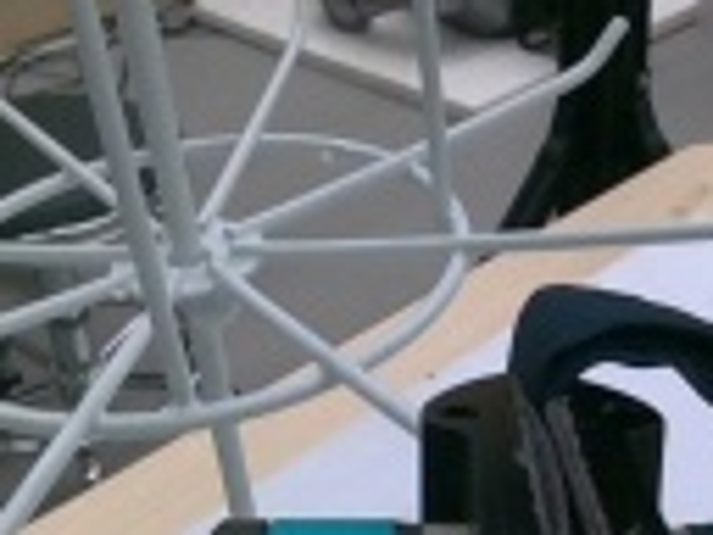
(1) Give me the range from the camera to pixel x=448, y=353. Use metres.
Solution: 0.541 metres.
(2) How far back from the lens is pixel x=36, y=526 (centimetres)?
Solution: The camera is 48.5 centimetres from pixel x=36, y=526.
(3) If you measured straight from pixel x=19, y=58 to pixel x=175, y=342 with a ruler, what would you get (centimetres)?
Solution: 259.6 centimetres
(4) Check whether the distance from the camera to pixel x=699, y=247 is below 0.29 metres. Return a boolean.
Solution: false
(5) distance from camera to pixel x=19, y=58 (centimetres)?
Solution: Estimated at 267.3 centimetres.
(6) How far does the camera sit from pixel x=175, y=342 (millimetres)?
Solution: Somewhere near 207 millimetres.
